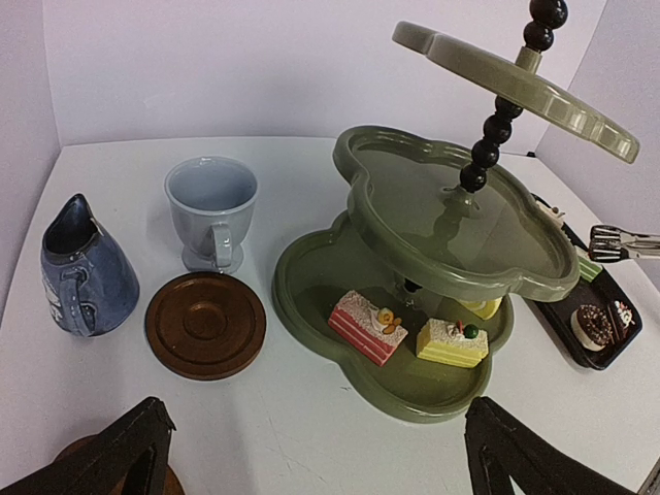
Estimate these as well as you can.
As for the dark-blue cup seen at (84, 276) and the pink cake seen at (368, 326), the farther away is the pink cake.
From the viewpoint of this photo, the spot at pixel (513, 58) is 25 inches away.
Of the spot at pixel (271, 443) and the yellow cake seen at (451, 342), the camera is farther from the yellow cake seen at (451, 342).
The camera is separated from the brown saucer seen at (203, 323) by 12 inches.
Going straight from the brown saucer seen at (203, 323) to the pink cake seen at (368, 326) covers 6 inches.
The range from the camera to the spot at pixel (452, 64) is 6 inches.
